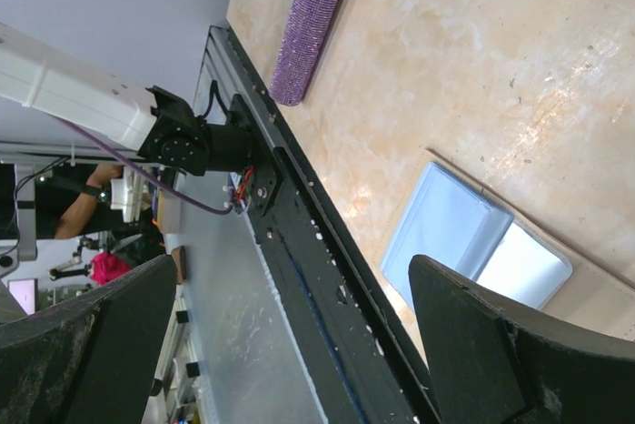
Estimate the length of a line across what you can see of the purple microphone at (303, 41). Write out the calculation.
Physical span ≈ 4.1 cm
Endpoints: (284, 34), (323, 49)
Span in pixels = √((323 - 284)² + (49 - 34)²) = 42 px
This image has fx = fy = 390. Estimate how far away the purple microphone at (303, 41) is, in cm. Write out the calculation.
Depth = focal length × physical span / span in pixels = 390 × 4.1 / 42 = 38.1 cm
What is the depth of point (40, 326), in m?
0.079
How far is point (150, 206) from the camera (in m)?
1.443
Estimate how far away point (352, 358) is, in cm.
35.3
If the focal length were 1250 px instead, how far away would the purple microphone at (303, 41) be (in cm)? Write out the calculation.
Depth = focal length × physical span / span in pixels = 1250 × 4.1 / 42 = 122.0 cm
